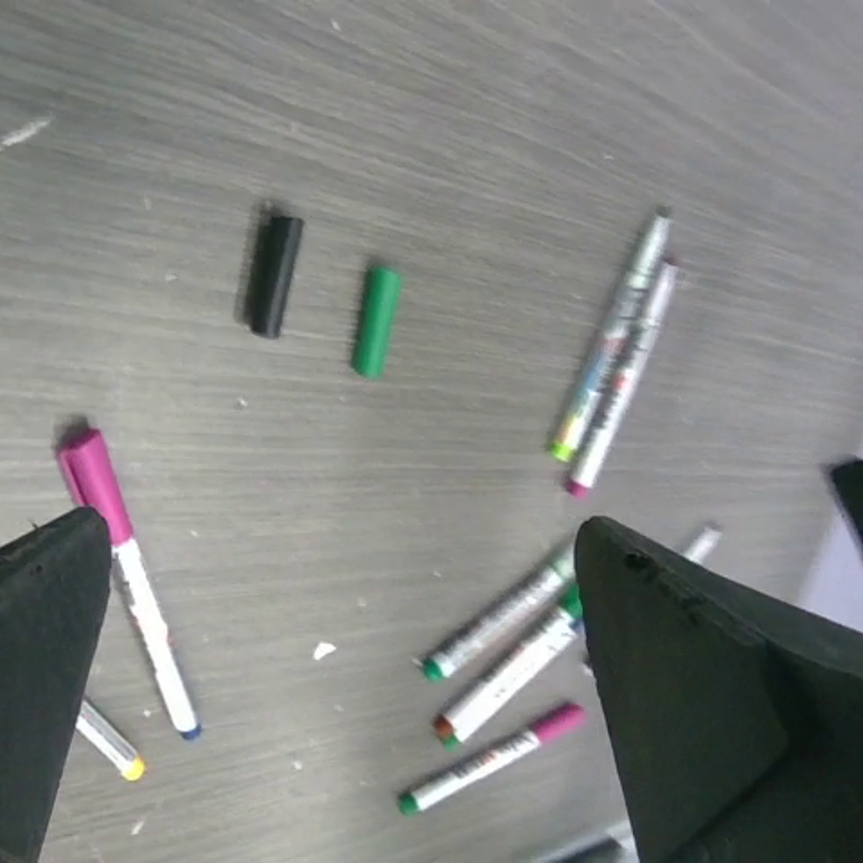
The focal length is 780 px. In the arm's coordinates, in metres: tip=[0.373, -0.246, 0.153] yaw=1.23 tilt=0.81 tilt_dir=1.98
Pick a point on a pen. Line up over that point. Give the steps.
Pen: at (85, 457)
Going straight down, the gripper lands at: (86, 376)
Error right in the picture ≈ -0.007 m
Error up in the picture ≈ -0.024 m
Picture right, in the arm's axes = (cos(yaw), sin(yaw)) = (cos(1.23), sin(1.23)) = (0.334, 0.942)
Picture up, in the arm's axes = (-sin(yaw), cos(yaw)) = (-0.942, 0.334)
Move = error right * picture right + error up * picture up = -0.007 * (0.334, 0.942) + (-0.024) * (-0.942, 0.334) = (0.020, -0.015) m
Goal = tip + move = (0.373, -0.246) + (0.020, -0.015) = (0.393, -0.261) m
Distance to move = sqrt(0.020^2 + (-0.015)^2) = 0.025 m
Lined up before the move (within 0.02 m)? 0.025 >= 0.02, so no
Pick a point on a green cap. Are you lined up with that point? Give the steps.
Green cap: at (382, 295)
Going straight down, the gripper lands at: (86, 376)
Error right in the picture ≈ 0.108 m
Error up in the picture ≈ 0.017 m
Picture right, in the arm's axes = (cos(yaw), sin(yaw)) = (cos(1.23), sin(1.23)) = (0.334, 0.942)
Picture up, in the arm's axes = (-sin(yaw), cos(yaw)) = (-0.942, 0.334)
Move = error right * picture right + error up * picture up = 0.108 * (0.334, 0.942) + 0.017 * (-0.942, 0.334) = (0.020, 0.107) m
Goal = tip + move = (0.373, -0.246) + (0.020, 0.107) = (0.393, -0.139) m
Distance to move = sqrt(0.020^2 + 0.107^2) = 0.109 m
Lined up (within 0.02 m)? 0.109 >= 0.02, so no
